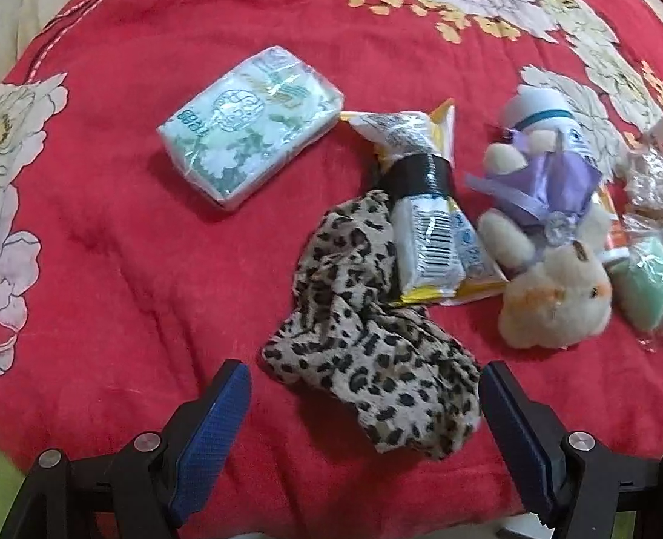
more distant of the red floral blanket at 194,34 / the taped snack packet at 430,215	the red floral blanket
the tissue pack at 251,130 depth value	152 millimeters
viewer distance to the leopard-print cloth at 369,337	124 millimeters
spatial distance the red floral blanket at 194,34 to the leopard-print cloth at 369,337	217 millimeters
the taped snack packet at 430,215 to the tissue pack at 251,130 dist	85 millimeters
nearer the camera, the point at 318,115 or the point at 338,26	the point at 318,115
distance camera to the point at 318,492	132 millimeters
